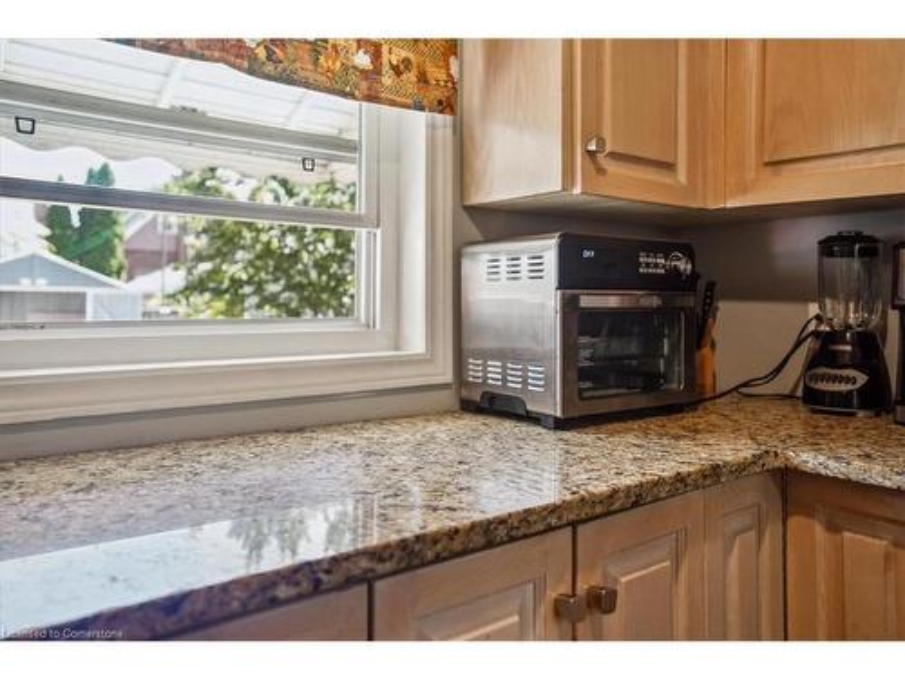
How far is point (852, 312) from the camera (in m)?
1.40
